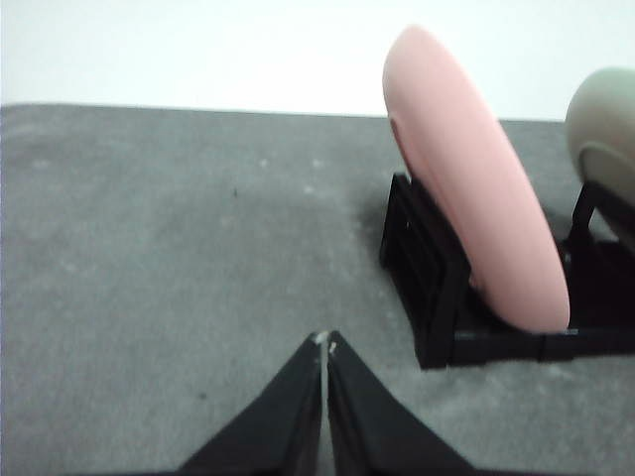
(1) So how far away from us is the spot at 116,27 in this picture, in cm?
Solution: Approx. 60.9 centimeters
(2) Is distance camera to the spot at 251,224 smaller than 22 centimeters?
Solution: No
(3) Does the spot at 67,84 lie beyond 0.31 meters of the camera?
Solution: Yes
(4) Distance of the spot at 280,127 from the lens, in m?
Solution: Approx. 0.652 meters
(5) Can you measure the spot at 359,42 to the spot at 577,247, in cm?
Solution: Approx. 43.3 centimeters
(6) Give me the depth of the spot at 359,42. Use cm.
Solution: Approx. 65.2 centimeters
